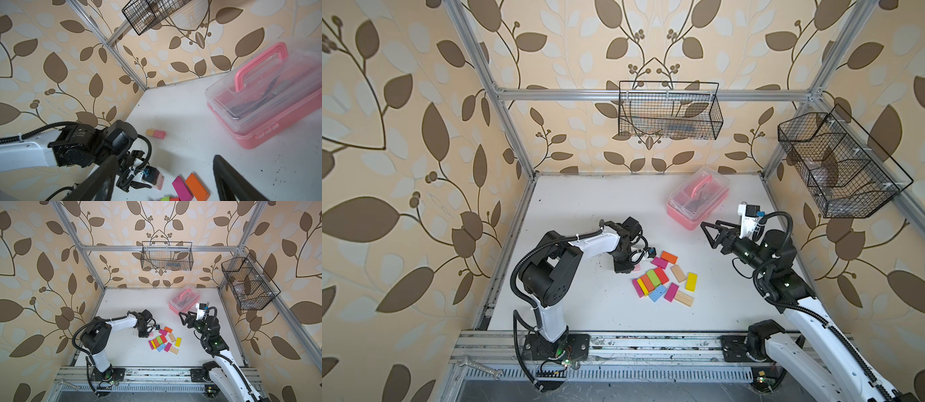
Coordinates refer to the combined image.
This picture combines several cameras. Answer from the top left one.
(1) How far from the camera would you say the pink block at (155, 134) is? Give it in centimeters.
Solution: ~51.9cm
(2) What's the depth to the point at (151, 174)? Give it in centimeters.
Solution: ~29.1cm
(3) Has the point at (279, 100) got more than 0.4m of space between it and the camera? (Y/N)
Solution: N
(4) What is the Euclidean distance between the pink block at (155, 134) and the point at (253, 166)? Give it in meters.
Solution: ~0.355m
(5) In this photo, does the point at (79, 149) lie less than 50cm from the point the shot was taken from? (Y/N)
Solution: Y
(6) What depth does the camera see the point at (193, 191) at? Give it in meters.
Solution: ~0.292m
